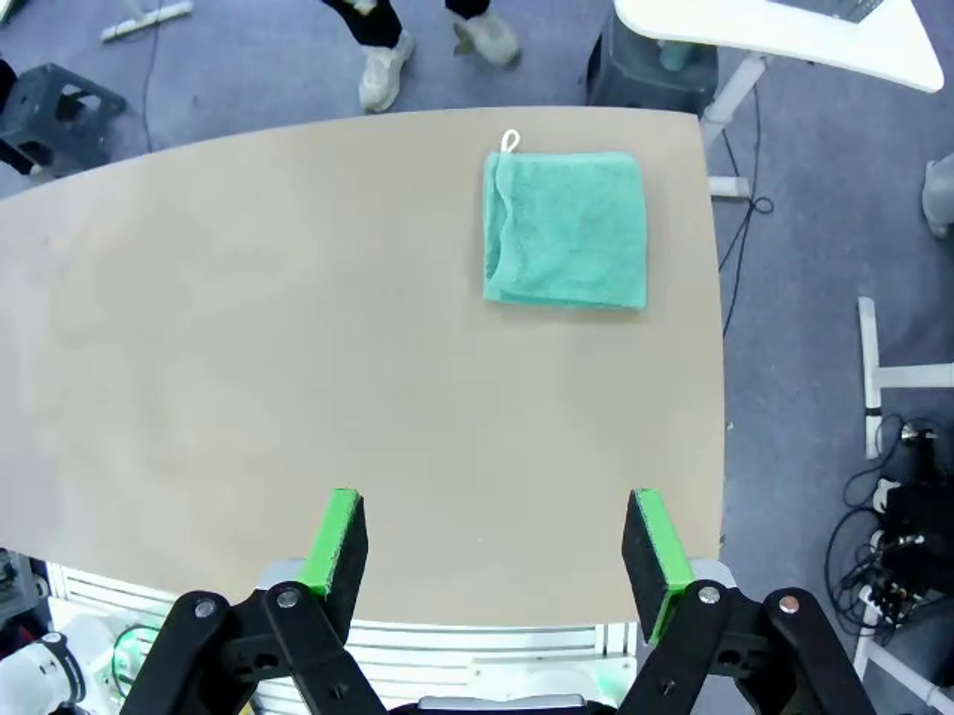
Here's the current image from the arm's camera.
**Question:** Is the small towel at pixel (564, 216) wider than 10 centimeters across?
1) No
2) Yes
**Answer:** 2)

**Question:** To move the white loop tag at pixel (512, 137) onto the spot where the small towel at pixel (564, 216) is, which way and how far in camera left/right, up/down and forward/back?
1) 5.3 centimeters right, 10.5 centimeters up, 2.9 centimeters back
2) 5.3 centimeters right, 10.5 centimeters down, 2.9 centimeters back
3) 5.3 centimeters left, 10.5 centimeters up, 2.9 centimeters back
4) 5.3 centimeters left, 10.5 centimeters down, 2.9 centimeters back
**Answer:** 2)

